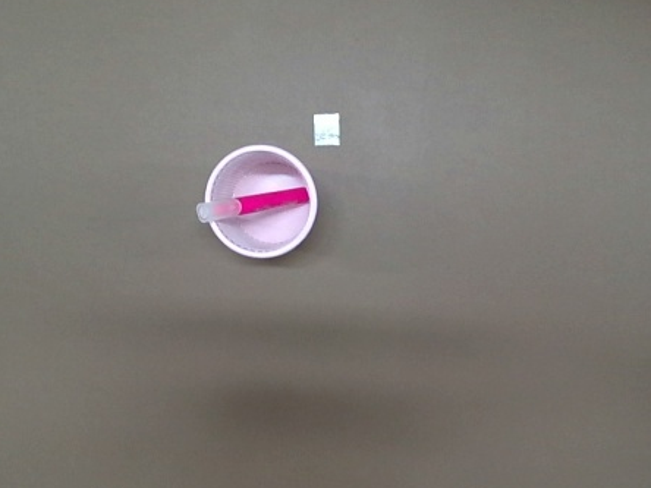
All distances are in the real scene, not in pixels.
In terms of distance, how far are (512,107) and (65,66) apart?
0.424m

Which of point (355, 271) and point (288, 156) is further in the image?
point (355, 271)

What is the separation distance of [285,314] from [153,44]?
0.930 feet

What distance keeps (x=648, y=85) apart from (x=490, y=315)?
0.865 feet

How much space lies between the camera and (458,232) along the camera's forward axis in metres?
0.558

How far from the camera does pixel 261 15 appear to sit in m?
0.545

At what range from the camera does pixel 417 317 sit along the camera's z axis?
0.564 m

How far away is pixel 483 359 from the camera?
567 millimetres

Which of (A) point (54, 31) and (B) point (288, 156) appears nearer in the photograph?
(B) point (288, 156)

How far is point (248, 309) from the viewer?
564 mm

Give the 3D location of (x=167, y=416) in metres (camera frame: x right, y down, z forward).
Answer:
(-0.162, 0.178, 0.572)

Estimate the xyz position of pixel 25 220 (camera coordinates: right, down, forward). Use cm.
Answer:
(-29.3, -2.3, 55.9)

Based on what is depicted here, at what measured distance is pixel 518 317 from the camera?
0.564 metres

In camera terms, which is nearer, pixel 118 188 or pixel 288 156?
pixel 288 156

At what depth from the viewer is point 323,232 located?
55.9 cm

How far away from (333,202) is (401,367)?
178mm

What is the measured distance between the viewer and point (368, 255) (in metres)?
0.560

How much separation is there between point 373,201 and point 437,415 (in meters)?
0.228

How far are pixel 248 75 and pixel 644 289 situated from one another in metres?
0.441

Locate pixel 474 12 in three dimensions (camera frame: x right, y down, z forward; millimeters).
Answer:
(138, -214, 544)

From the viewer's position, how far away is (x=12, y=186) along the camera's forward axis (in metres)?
0.556
